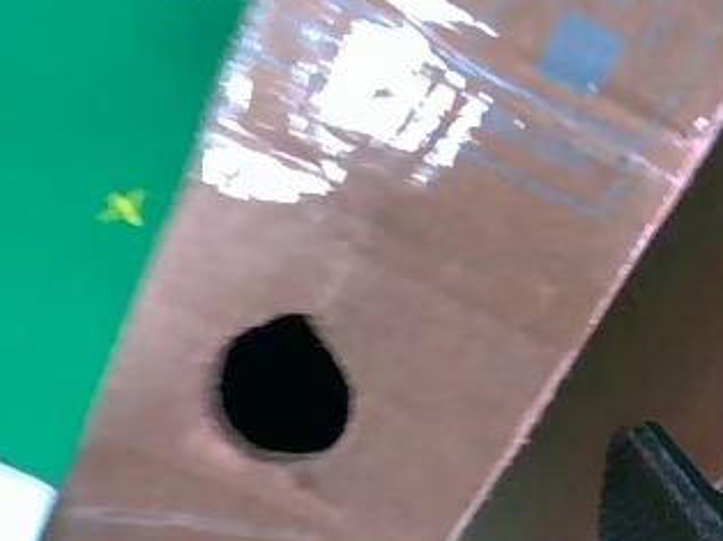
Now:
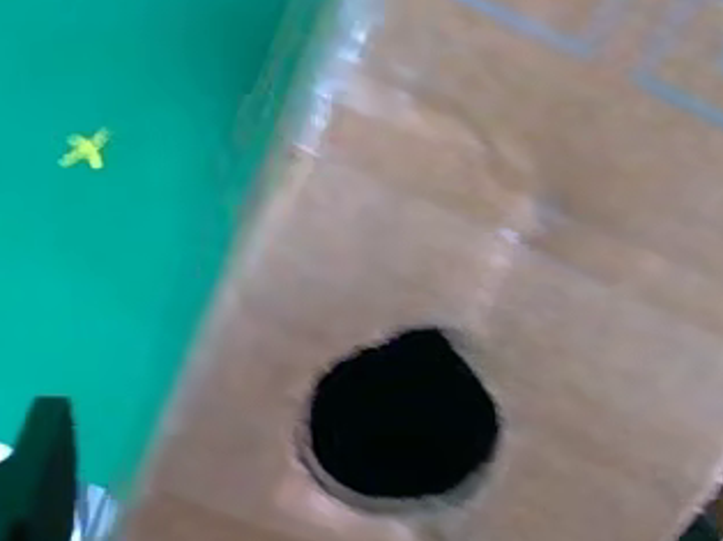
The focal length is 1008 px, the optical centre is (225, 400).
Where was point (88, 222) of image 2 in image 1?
[123, 272]
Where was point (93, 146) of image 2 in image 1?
[130, 204]
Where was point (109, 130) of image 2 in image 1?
[144, 189]
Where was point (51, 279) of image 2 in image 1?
[87, 324]
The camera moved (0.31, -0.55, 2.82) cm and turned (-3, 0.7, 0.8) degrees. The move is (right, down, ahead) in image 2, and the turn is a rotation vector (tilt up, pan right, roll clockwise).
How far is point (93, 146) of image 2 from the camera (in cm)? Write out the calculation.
Same point in image 1: (130, 204)
Lens distortion: small
With the camera's turn undone = (130, 204) rotated by (3, -0.7, -0.8) degrees = (113, 150)
Shift in x = 113 - 93 = 20 px
Pixels from centre = 113 - 225 = -112 px
Depth = (focal length · move right - pixels from centre · move ahead) / shift = (1008 · 0.31 - (-112) · 2.82) / 20 = (312.48 - (-315.84)) / 20 = 628.32 / 20 = 31.4 cm
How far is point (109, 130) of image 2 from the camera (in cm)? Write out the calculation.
Same point in image 1: (144, 189)
Lens distortion: small
With the camera's turn undone = (144, 189) rotated by (3, -0.7, -0.8) degrees = (127, 134)
Shift in x = 127 - 109 = 18 px
Pixels from centre = 127 - 225 = -98 px
Depth = (focal length · move right - pixels from centre · move ahead) / shift = (1008 · 0.31 - (-98) · 2.82) / 18 = (312.48 - (-276.36)) / 18 = 588.84 / 18 = 32.7 cm
